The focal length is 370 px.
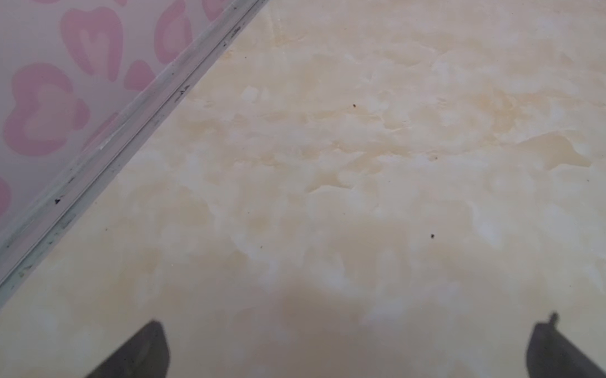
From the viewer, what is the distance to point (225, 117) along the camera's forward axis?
270 mm

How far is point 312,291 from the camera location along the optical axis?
0.193 meters

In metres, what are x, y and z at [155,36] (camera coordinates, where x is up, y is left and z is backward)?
(0.138, 0.140, -0.361)

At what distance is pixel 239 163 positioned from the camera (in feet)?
0.803

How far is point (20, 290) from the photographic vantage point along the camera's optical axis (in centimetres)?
21.3

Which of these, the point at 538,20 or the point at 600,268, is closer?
the point at 600,268

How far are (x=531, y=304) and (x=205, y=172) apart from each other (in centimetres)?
19.2

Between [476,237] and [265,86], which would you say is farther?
[265,86]

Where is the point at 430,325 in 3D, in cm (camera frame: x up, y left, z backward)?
(-5.8, -6.0, -17.7)

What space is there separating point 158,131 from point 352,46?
0.537 ft

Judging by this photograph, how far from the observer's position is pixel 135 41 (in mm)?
342

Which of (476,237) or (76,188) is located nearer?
(476,237)

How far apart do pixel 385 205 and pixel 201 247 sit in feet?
0.337

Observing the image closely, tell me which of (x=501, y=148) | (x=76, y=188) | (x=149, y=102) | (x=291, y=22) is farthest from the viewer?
(x=149, y=102)

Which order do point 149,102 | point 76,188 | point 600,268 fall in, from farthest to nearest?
point 149,102 > point 76,188 > point 600,268

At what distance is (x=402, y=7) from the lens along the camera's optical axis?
334mm

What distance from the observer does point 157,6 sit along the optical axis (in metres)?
0.352

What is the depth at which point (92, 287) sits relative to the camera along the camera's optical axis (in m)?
0.209

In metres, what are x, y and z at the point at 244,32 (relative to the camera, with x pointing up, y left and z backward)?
(0.134, 0.053, -0.332)

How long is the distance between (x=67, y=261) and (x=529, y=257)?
0.793 feet

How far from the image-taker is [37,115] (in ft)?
0.942

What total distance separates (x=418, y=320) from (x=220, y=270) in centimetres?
10.1
